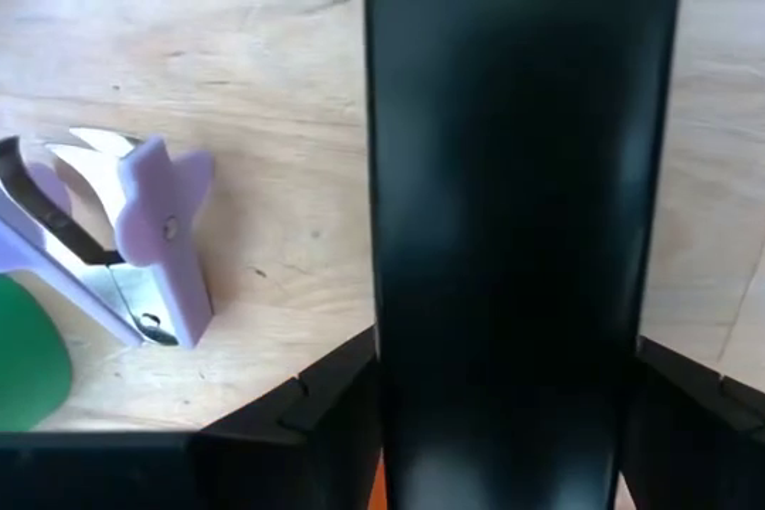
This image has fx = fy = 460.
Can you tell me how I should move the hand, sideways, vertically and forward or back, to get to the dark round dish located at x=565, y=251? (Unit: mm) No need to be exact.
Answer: No dark round dish visible.
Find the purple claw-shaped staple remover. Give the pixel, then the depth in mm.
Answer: x=139, y=234, 87 mm
